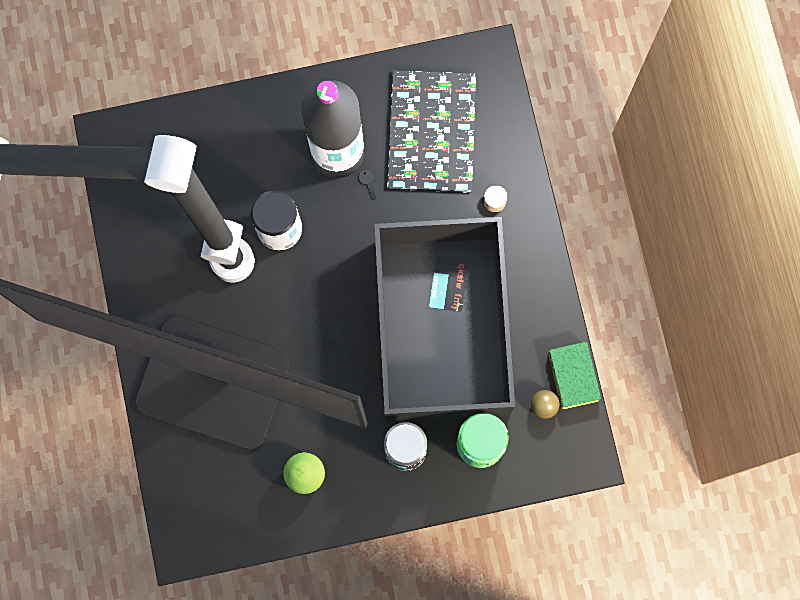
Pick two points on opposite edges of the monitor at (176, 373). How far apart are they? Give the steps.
Physical size ~ 16.6 cm
Endpoints: (161, 420), (193, 322)
Apparent size = sqrt((193 - 161)**2 + (420 - 322)**2) = 103 px
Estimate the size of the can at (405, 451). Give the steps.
Physical size ~ 7.3 cm
Endpoints: (405, 422), (405, 470)
Apparent size = 470 - 422 = 48 px
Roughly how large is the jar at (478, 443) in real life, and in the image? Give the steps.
Physical size ~ 8.4 cm
Endpoints: (463, 459), (501, 421)
Apparent size = sqrt((501 - 463)**2 + (459 - 421)**2) = 54 px
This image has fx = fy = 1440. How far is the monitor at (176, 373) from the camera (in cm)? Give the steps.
Depth = focal length * physical size / apparent size = 1440 * 16.6 / 103 = 232.1 cm
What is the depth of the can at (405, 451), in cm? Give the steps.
Depth = focal length * physical size / apparent size = 1440 * 7.3 / 48 = 219.0 cm
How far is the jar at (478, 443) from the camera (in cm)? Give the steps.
Depth = focal length * physical size / apparent size = 1440 * 8.4 / 54 = 224.0 cm
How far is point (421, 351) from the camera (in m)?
2.35
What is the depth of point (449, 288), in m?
2.37
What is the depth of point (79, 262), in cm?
325.6
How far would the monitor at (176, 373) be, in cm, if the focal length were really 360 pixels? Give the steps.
Depth = focal length * physical size / apparent size = 360 * 16.6 / 103 = 58.0 cm
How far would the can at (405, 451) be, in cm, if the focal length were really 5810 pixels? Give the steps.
Depth = focal length * physical size / apparent size = 5810 * 7.3 / 48 = 883.6 cm
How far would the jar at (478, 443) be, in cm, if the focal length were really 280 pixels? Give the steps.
Depth = focal length * physical size / apparent size = 280 * 8.4 / 54 = 43.6 cm
